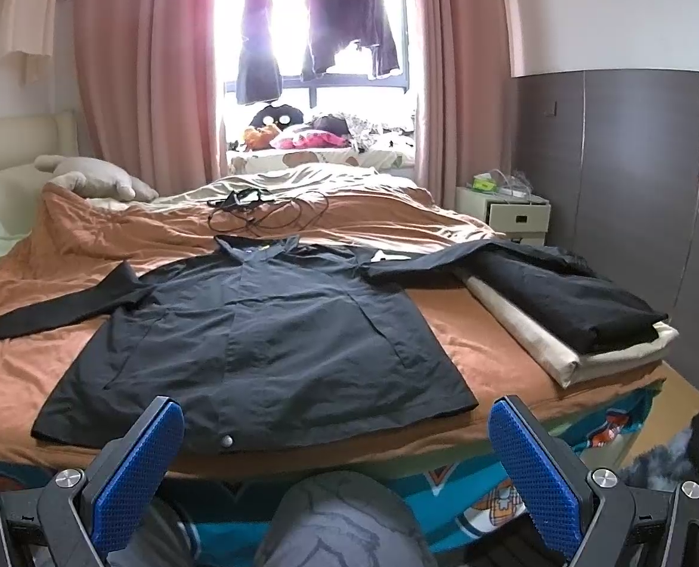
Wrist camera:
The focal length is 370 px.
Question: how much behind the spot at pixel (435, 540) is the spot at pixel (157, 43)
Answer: 0.97 metres

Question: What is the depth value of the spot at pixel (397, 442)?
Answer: 0.39 metres

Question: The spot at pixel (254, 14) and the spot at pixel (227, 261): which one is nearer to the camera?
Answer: the spot at pixel (227, 261)

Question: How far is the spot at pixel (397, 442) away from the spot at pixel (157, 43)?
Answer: 2.10 metres

